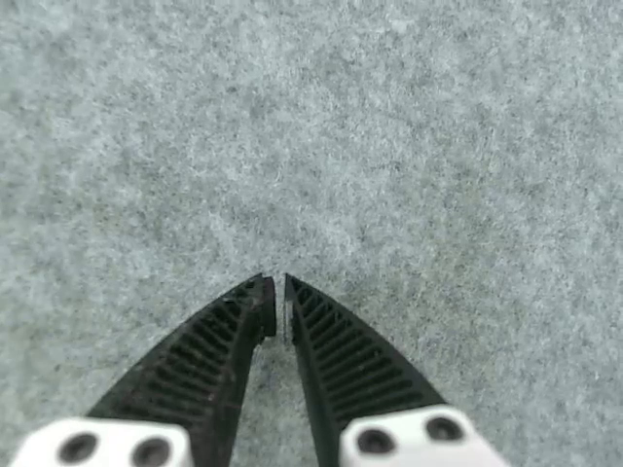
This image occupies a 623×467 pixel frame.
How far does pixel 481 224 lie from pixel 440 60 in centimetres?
6.3

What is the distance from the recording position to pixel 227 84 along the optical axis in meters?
0.15

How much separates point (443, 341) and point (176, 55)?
0.13m

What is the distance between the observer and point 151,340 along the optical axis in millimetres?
135

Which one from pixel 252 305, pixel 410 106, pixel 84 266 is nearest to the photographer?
pixel 252 305

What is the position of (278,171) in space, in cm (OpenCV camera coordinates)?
(-0.9, -1.9, 14.8)

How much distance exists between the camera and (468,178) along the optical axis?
16.4 centimetres

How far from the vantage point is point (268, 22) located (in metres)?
0.15

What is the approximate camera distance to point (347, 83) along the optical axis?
0.16 metres

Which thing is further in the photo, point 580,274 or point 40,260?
point 580,274

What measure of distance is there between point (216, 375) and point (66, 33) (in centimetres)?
11.6

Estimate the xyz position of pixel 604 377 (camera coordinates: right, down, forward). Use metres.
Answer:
(0.116, 0.058, 0.172)

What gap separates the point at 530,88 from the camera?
0.572ft

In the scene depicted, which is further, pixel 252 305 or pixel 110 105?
pixel 110 105

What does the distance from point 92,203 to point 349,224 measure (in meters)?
0.08

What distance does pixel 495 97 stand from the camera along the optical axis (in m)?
0.17

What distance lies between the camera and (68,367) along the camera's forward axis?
13.0 centimetres

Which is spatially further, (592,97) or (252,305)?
(592,97)

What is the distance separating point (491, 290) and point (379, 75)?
8.9 centimetres

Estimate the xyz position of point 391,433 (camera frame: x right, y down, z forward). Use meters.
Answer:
(0.014, 0.033, 0.073)

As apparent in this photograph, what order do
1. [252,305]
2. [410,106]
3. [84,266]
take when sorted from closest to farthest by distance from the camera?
1. [252,305]
2. [84,266]
3. [410,106]

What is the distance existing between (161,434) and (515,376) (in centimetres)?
13.8

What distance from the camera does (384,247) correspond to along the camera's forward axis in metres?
0.15
